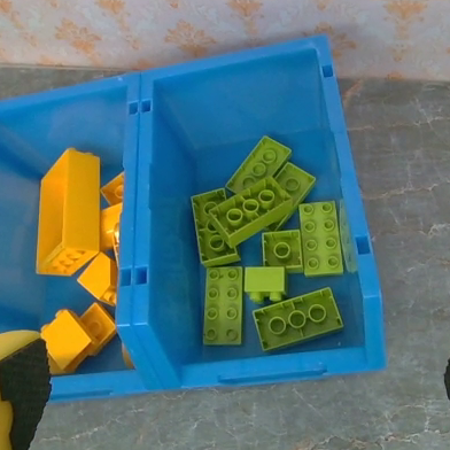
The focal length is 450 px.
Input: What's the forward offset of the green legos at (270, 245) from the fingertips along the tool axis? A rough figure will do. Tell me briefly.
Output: Around 253 mm to go.
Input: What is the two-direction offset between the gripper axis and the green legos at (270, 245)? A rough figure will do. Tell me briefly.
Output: Go 20 mm to the right and 142 mm down.
